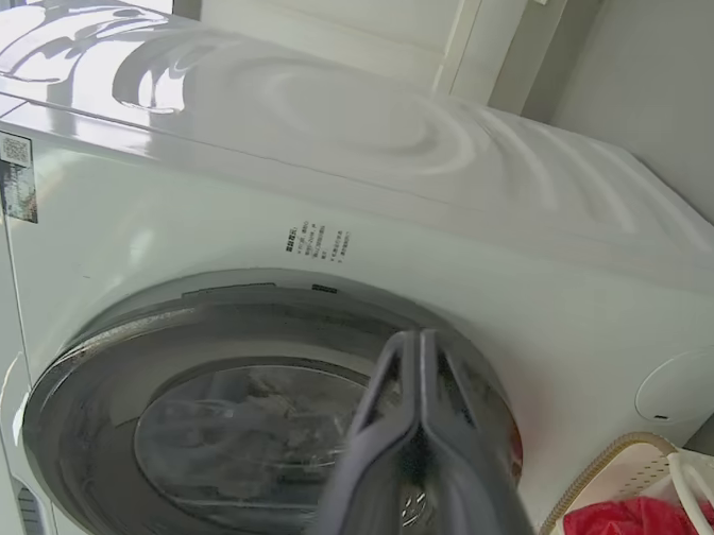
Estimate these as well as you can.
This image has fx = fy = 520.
distance from camera to the spot at pixel (444, 71)?
107.4 centimetres
distance from camera to the spot at pixel (455, 51)?
105.0 centimetres
distance from camera to the spot at pixel (305, 23)?
109.7 centimetres
distance from camera to the spot at pixel (644, 268)?
41.6 centimetres
distance from camera to the spot at pixel (556, 242)?
41.3 centimetres
